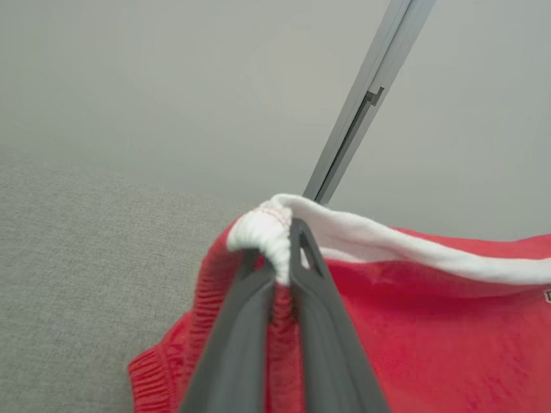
Tell me the depth offset from the spot at pixel (132, 392) to the spot at pixel (353, 111). Tell me briefly. 42.4 cm behind.
Depth check: which is nearer the camera, the spot at pixel (117, 48) or the spot at pixel (30, 367)? Answer in a sentence. That's the spot at pixel (30, 367).
Any idea how far the spot at pixel (117, 48) is from the spot at pixel (433, 73)? Tell me briefly. Best guess: 54.0 cm.
The spot at pixel (499, 89) is less than 40 cm from camera, true? (Y/N) N
Would you say the spot at pixel (192, 217) lies more than 20 cm from where the camera is? (Y/N) Y
The spot at pixel (499, 89) from the spot at pixel (30, 367), distance? Tell me briefly. Close to 74.7 cm.
Estimate the distance between the camera and the spot at pixel (433, 73). Tell me briefly. Somewhere near 55.3 cm.
